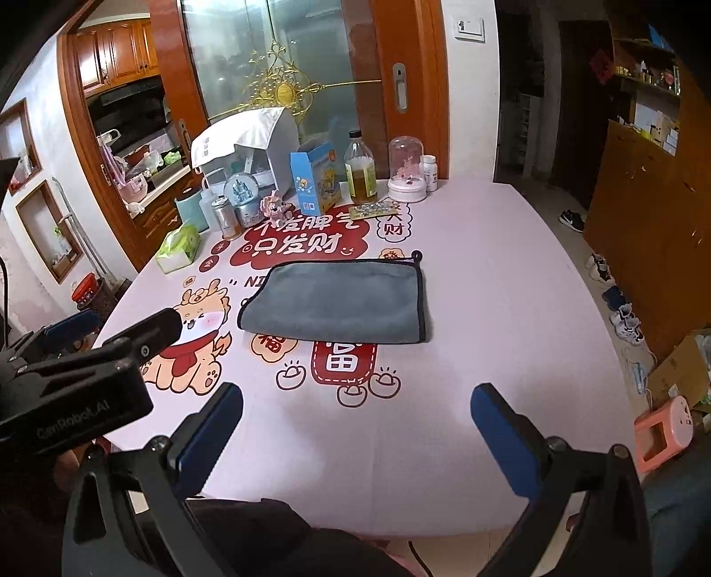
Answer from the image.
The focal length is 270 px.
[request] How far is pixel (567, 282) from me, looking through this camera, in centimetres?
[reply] 42.4cm
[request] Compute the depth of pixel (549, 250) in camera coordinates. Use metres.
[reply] 0.491m
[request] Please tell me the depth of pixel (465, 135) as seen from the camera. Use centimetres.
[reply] 66.3cm
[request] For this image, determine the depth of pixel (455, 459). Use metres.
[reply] 0.267m
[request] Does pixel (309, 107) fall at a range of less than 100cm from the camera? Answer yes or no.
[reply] Yes
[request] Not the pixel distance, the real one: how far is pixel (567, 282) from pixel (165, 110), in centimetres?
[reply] 300.5cm
